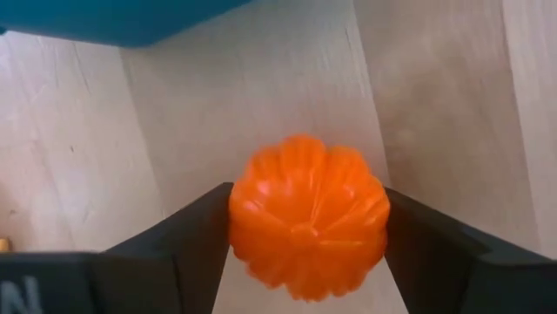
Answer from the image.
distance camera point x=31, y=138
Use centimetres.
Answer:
About 12.4 cm
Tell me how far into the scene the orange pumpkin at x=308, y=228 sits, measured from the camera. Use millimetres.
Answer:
About 80 mm
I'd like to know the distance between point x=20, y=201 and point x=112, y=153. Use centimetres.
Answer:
About 5.2 cm
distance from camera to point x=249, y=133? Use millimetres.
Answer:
About 113 mm
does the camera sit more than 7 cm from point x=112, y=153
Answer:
Yes
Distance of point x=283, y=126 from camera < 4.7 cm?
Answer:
No
